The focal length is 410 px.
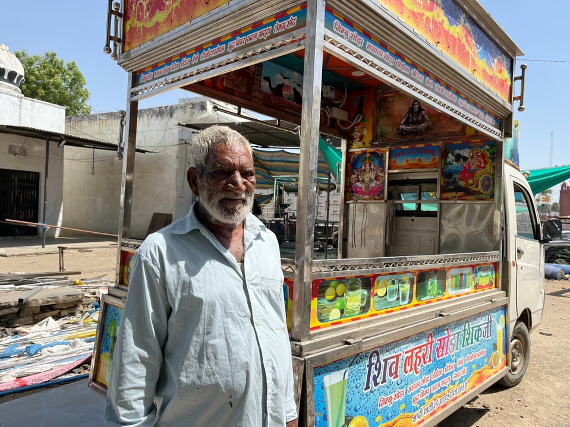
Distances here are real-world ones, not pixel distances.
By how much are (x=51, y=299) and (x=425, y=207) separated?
497 cm

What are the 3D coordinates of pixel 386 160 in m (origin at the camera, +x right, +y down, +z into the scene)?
(1.33, -0.69, 5.39)

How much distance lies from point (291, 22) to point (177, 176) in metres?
12.5

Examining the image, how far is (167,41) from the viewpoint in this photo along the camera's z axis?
9.35 ft

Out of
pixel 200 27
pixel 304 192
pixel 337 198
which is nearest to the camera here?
pixel 304 192

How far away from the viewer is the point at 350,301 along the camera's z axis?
2.34 meters

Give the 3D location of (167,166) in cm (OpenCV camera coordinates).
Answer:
(-411, -165, 1443)

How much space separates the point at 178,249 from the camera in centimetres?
135

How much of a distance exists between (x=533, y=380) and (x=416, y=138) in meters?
3.12

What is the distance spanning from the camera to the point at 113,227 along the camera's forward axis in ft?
53.2

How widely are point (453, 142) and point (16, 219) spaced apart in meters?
13.7

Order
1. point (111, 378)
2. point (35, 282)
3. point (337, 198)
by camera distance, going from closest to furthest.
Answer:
point (111, 378) → point (35, 282) → point (337, 198)

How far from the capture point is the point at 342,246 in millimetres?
5738

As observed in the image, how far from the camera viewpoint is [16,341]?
4.56m

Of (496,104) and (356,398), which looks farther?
(496,104)

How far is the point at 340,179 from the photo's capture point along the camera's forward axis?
253 inches

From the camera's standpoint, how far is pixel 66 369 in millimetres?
4021

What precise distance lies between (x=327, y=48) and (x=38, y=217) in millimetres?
14451

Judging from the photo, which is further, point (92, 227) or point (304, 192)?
point (92, 227)

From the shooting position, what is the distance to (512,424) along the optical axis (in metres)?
3.60

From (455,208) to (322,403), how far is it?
11.6 feet

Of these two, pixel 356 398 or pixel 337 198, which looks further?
pixel 337 198

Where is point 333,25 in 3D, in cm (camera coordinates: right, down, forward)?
(26, -99, 215)
